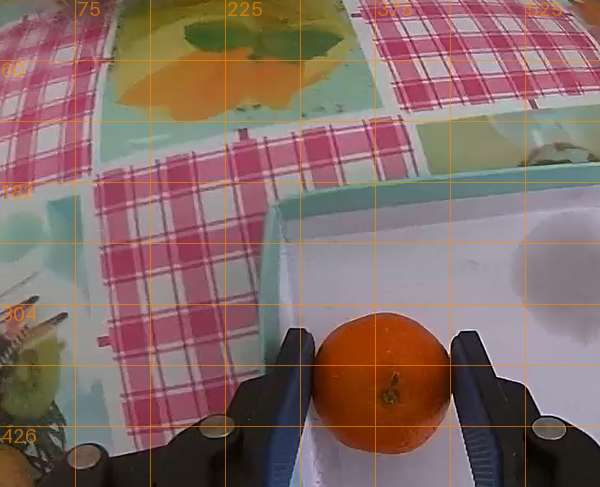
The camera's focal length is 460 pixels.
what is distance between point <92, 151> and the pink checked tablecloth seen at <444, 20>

16.9 centimeters

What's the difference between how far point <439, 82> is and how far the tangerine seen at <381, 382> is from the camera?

7.4 centimeters

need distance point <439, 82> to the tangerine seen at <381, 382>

13.1 centimeters

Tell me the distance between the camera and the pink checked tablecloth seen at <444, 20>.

19.1 centimeters

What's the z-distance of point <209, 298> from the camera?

15.3 centimeters

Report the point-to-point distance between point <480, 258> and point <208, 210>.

9.9 centimeters

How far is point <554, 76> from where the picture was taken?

17.9 centimeters

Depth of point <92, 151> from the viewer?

16.7 centimeters

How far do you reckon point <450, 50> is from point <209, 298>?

14.7 centimeters

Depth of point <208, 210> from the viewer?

16.0 centimeters

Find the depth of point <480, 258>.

15.3 centimeters

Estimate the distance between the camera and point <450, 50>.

18.3 centimeters

